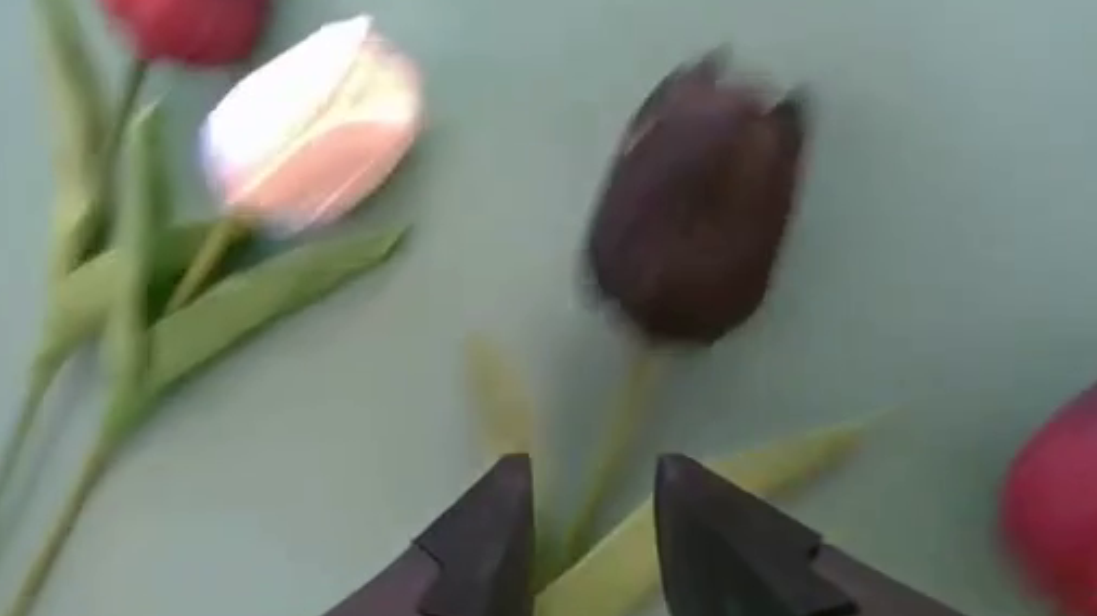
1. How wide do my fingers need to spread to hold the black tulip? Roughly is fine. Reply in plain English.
I'd put it at 0.03 m.
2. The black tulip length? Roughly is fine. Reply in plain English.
Roughly 0.04 m at its longest.
